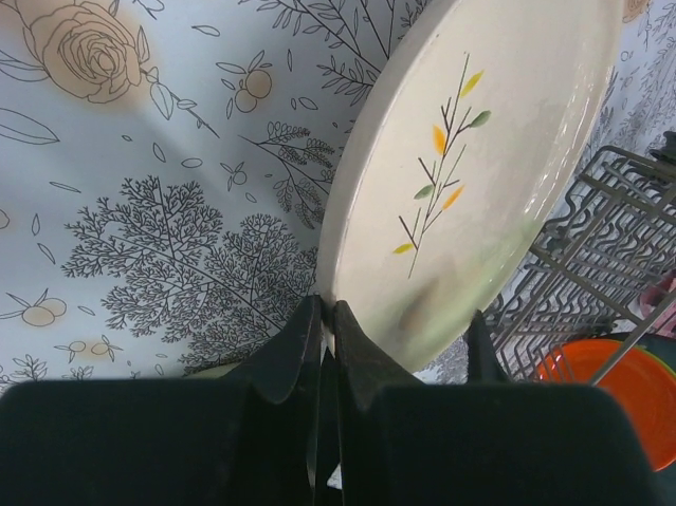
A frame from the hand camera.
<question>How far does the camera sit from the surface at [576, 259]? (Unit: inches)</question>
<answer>13.9 in.</answer>
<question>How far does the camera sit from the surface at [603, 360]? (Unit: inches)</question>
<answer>18.7 in.</answer>
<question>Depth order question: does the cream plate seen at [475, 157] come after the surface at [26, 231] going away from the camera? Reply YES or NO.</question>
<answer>YES.</answer>
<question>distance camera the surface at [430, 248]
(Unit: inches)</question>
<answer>7.6 in.</answer>
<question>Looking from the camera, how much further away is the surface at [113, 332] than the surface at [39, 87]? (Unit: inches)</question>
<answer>2.3 in.</answer>
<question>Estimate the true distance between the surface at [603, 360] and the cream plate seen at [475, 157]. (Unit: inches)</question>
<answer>16.4 in.</answer>
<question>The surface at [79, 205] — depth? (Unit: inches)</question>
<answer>5.5 in.</answer>
